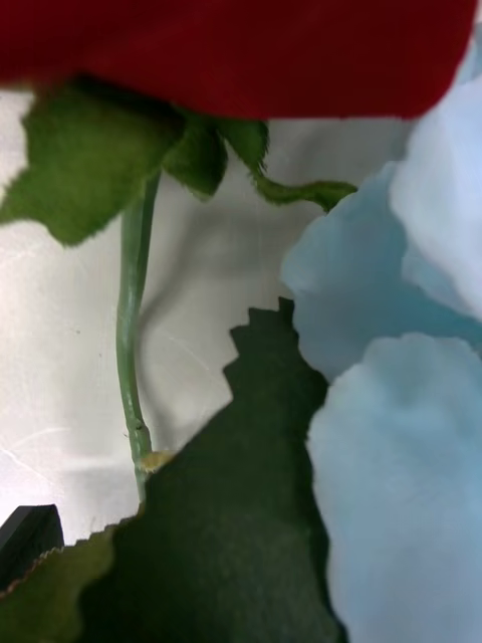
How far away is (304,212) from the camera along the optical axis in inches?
3.64

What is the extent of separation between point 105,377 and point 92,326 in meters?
0.02

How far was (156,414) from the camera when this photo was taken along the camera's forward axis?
114mm

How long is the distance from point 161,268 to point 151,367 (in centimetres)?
2.8

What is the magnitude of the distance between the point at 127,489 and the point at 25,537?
44 millimetres

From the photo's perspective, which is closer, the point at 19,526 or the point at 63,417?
the point at 19,526

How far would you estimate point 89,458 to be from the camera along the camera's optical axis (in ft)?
0.39

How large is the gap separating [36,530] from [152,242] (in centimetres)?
7.0

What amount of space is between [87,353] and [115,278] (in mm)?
23

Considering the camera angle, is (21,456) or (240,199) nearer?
(240,199)

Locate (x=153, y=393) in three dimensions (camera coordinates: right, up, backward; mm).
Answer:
(-24, -20, -111)

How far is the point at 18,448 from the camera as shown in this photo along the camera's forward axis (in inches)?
4.55

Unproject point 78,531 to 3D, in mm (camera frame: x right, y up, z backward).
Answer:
(-55, -72, -133)

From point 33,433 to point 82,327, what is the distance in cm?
3.9

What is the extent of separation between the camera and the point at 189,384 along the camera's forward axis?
11.1 cm

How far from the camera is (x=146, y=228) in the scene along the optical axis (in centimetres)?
9.1

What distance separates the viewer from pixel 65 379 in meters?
0.11

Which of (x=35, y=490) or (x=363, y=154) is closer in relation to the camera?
(x=363, y=154)

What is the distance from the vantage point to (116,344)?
0.10 meters

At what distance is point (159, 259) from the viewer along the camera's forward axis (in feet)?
0.31

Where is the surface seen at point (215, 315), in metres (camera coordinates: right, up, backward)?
(-0.006, 0.002, -0.102)
